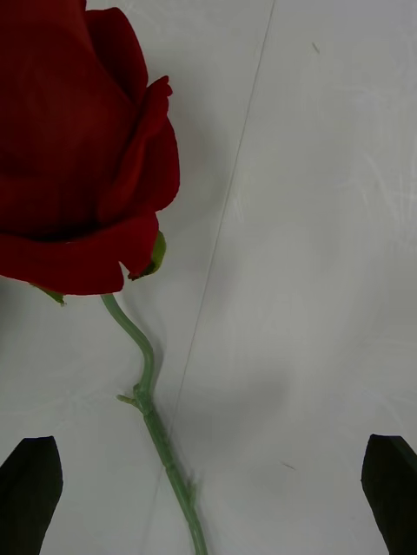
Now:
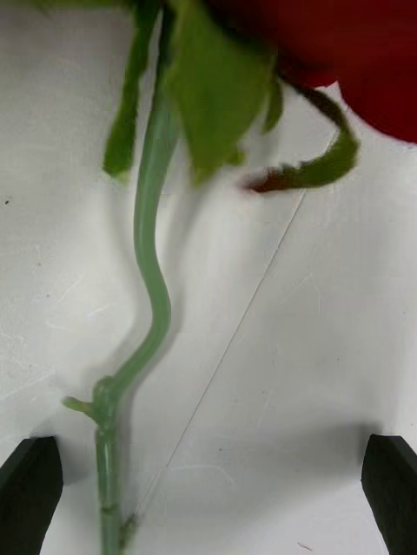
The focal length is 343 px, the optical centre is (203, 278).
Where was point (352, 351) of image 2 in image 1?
[279, 315]
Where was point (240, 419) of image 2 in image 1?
[215, 370]
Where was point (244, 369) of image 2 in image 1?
[210, 336]
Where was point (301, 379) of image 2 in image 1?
[249, 338]
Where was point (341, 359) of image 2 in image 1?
[273, 321]
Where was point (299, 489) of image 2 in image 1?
[269, 419]
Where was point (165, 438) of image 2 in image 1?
[170, 388]
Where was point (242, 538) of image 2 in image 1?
[238, 460]
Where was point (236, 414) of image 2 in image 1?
[212, 368]
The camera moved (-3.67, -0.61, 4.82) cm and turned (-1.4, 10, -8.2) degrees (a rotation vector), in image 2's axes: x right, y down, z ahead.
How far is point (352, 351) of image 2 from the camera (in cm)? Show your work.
Same point in image 1: (279, 315)
Lens distortion: small
With the camera's turn undone = (279, 315) rotated by (1.4, -10, 8.2) degrees = (213, 312)
Disparity in x = 213 - 352 = -139 px
Pixels from centre = 213 - 203 = 10 px
Depth = (focal length * move right - pixels from centre * move ahead) / disparity = (343 * (-3.67) - 10 * 4.82) / (-139) = (-1258.81 - 48.2) / (-139) = -1307.01 / (-139) = 9.4 cm
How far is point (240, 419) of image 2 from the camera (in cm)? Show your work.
Same point in image 1: (215, 370)
Lens distortion: small
With the camera's turn undone = (215, 370) rotated by (1.4, -10, 8.2) degrees = (142, 359)
Disparity in x = 142 - 240 = -98 px
Pixels from centre = 142 - 203 = -61 px
Depth = (focal length * move right - pixels from centre * move ahead) / disparity = (343 * (-3.67) - (-61) * 4.82) / (-98) = (-1258.81 - (-294.02)) / (-98) = -964.79 / (-98) = 9.8 cm
